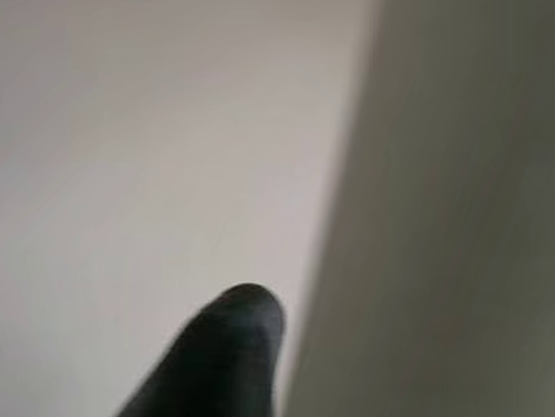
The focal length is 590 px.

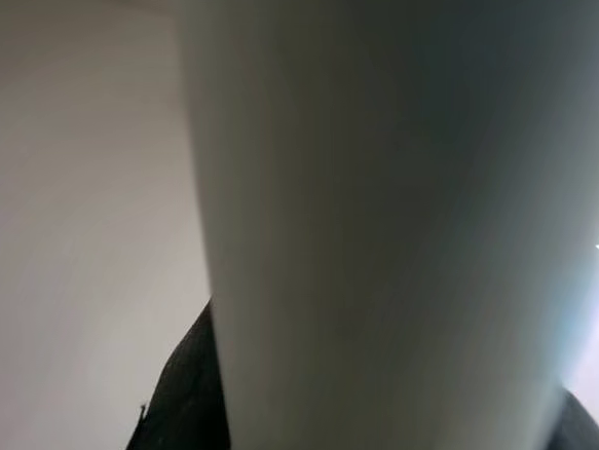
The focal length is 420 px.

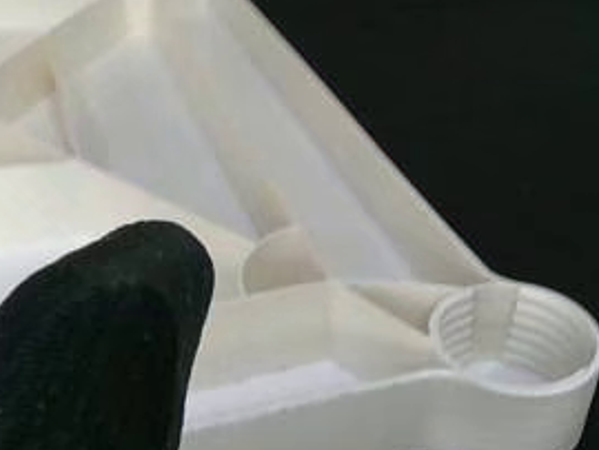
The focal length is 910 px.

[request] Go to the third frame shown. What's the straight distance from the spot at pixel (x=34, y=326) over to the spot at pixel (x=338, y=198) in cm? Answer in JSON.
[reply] {"result_cm": 31.8}
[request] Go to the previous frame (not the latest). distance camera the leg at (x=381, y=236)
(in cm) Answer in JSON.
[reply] {"result_cm": 6.6}
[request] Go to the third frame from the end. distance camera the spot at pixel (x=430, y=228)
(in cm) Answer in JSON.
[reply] {"result_cm": 6.0}
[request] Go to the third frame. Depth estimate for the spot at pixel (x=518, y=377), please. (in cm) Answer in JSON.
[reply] {"result_cm": 28.5}
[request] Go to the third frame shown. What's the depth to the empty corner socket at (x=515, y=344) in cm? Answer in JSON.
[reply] {"result_cm": 28.9}
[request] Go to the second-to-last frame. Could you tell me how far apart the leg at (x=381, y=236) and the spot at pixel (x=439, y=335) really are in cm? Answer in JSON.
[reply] {"result_cm": 1.8}
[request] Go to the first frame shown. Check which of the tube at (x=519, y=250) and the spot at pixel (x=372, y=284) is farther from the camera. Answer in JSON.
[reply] {"result": "spot at pixel (x=372, y=284)"}
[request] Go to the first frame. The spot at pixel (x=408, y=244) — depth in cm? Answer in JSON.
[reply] {"result_cm": 6.2}
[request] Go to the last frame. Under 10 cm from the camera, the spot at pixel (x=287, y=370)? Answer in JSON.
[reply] {"result": false}
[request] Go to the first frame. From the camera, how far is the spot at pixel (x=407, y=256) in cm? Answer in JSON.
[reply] {"result_cm": 6.1}
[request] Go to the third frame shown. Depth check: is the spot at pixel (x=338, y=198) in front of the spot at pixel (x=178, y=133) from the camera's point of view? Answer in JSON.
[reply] {"result": true}
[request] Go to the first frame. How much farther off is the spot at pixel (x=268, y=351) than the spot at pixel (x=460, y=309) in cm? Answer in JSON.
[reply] {"result_cm": 2.1}
